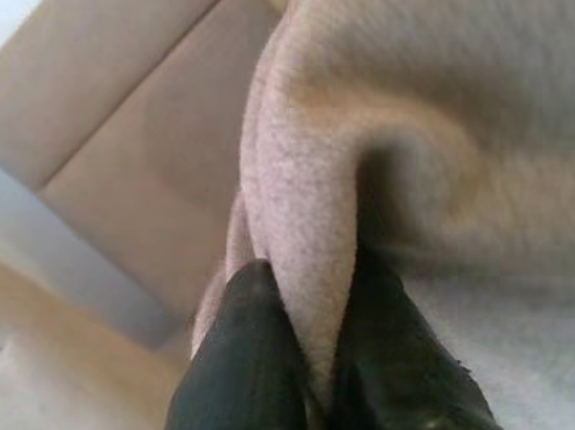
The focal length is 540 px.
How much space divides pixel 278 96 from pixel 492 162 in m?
0.028

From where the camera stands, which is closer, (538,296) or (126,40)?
(538,296)

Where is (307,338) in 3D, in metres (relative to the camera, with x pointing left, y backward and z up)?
(-0.002, -0.066, -0.015)

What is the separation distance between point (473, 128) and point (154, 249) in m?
0.969

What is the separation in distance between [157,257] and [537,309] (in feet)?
3.175

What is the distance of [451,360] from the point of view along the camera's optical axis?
0.062m

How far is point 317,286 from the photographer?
2.59 inches

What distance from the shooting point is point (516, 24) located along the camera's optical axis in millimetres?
65

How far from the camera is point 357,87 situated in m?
0.067

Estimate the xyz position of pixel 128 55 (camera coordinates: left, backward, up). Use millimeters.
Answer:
(271, -899, 270)

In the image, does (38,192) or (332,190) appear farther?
(38,192)

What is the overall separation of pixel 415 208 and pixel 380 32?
2.2 centimetres

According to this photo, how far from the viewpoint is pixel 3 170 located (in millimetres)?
922

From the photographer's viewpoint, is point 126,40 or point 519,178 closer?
point 519,178

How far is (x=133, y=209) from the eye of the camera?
0.968 metres

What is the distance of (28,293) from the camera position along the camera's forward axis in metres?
0.774

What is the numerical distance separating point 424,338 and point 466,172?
21 mm

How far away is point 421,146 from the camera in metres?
0.067

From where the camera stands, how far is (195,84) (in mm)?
928

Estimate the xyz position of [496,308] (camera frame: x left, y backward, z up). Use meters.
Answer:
(-0.029, -0.077, -0.013)

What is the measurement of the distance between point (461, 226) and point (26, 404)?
0.777m
